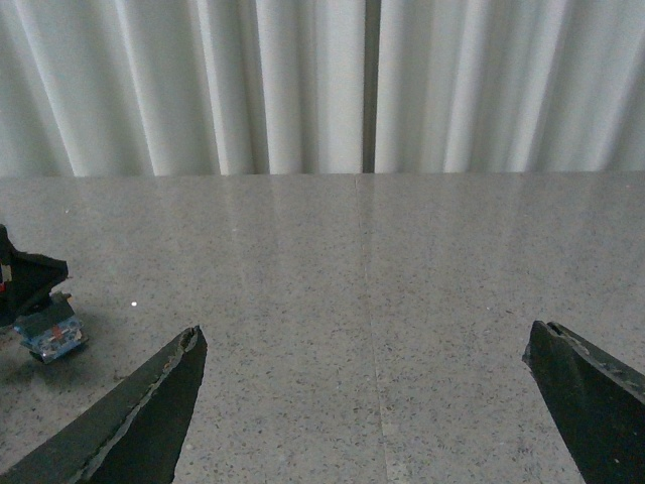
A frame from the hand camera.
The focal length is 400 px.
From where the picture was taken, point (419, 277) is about 0.408 metres away.
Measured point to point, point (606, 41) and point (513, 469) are 0.635 metres apart.
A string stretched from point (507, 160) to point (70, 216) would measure 0.685 metres.
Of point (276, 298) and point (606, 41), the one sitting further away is point (606, 41).
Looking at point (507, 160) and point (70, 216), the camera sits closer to point (70, 216).
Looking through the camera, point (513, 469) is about 0.236 metres away.
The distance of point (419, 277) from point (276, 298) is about 0.146 metres.
